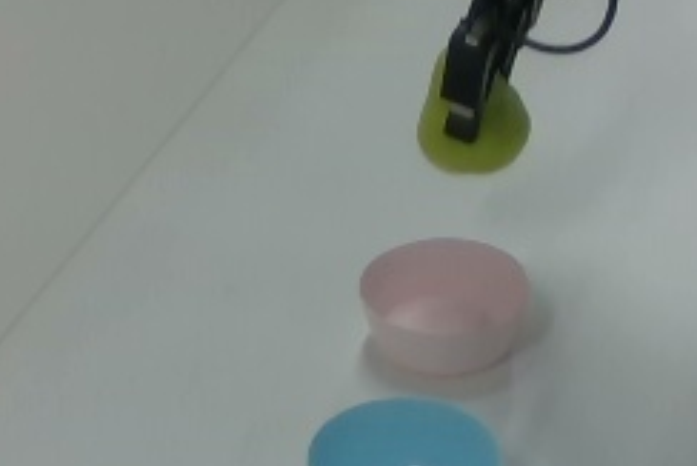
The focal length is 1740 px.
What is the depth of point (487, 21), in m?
1.104
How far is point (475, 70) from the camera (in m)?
1.109
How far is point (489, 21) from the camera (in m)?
1.104
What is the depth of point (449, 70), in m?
1.120
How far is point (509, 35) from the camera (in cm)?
113.0
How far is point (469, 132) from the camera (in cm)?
118.3
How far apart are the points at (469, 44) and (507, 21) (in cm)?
4.0
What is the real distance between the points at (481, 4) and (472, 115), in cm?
8.9
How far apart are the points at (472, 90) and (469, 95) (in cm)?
1.0
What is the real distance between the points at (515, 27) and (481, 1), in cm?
3.4
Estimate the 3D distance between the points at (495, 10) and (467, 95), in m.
0.059
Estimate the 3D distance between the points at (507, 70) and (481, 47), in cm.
12.3
